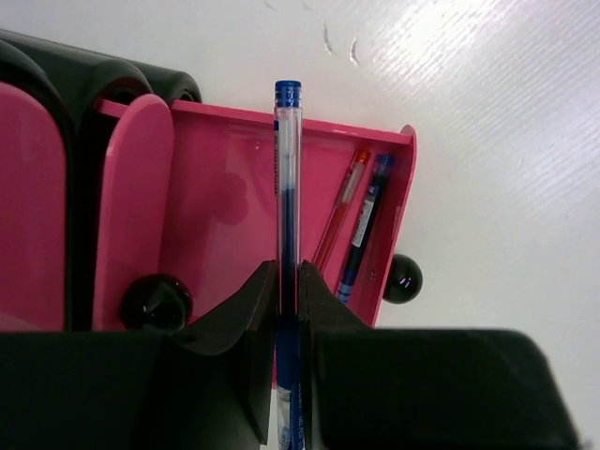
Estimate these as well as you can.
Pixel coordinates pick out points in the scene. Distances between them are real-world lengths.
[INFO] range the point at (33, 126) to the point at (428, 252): 21.6 centimeters.
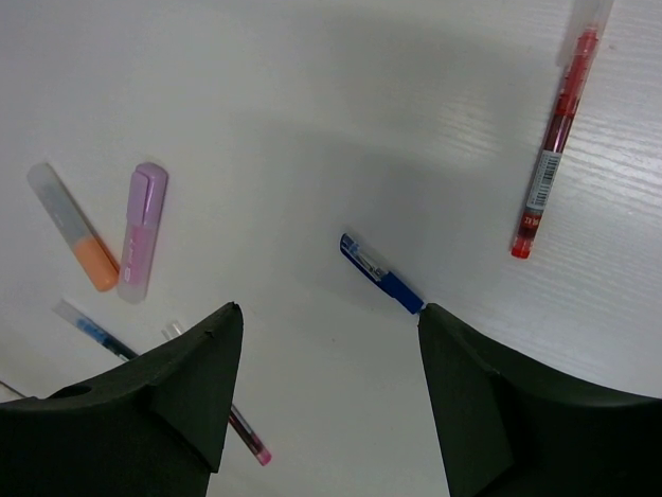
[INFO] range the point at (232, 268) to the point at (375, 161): 13.4 centimeters.
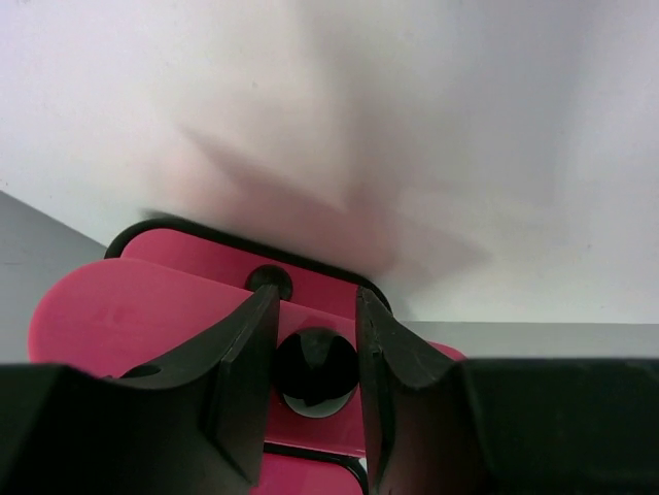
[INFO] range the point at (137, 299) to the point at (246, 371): 6.5 centimeters.
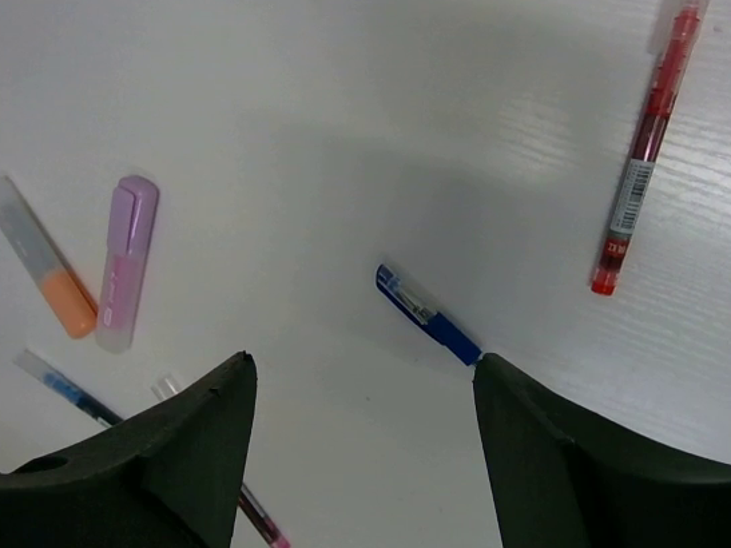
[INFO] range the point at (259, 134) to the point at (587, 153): 15.9 centimeters.
